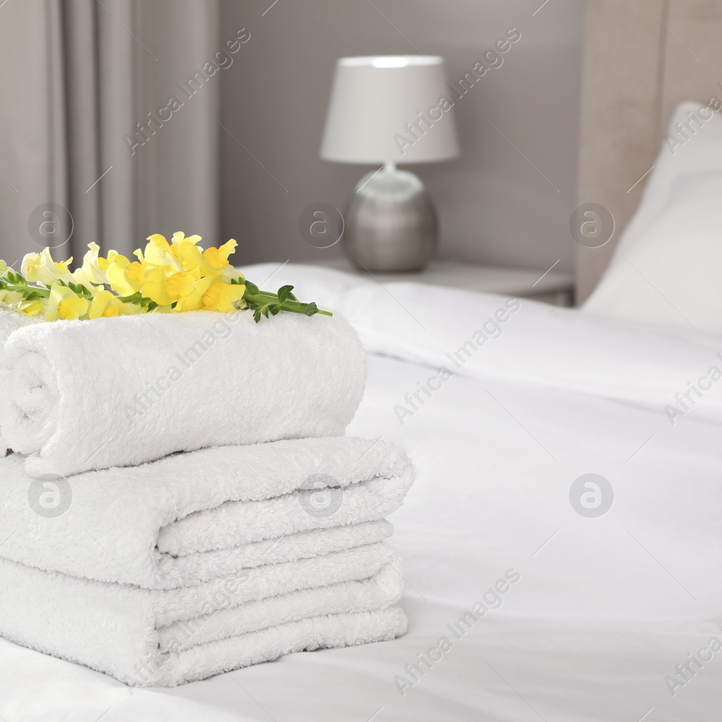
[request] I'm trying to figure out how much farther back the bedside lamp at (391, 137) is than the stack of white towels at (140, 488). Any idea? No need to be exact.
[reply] In this image, the bedside lamp at (391, 137) is behind the stack of white towels at (140, 488) by roughly 192 cm.
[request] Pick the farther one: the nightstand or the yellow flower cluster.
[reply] Depth comparison of the nightstand and the yellow flower cluster: the farther is the nightstand.
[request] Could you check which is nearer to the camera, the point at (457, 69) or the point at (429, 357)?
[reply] Between the point at (457, 69) and the point at (429, 357), the lens is nearest to the point at (429, 357).
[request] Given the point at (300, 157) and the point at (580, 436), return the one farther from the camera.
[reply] For the point at (300, 157) versus the point at (580, 436), the deeper object is the point at (300, 157).
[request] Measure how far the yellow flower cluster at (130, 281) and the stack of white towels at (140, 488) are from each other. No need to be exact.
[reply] The distance separating the yellow flower cluster at (130, 281) and the stack of white towels at (140, 488) is roughly 19 cm.
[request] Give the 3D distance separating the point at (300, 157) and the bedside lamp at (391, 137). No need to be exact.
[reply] In the real scene, the point at (300, 157) and the bedside lamp at (391, 137) are separated by 70 cm, point to point.
